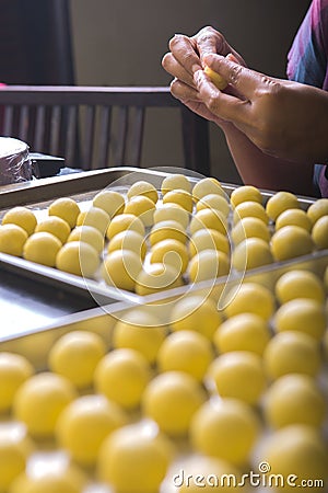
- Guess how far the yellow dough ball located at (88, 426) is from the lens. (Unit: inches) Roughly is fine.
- 22in
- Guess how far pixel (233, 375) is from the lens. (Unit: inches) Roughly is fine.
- 23in
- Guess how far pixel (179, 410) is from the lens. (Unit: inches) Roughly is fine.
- 22in
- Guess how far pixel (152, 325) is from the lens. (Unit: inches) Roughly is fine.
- 25in
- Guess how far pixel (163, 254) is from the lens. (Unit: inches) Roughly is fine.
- 29in
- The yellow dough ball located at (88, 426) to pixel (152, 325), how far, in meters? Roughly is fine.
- 0.09m
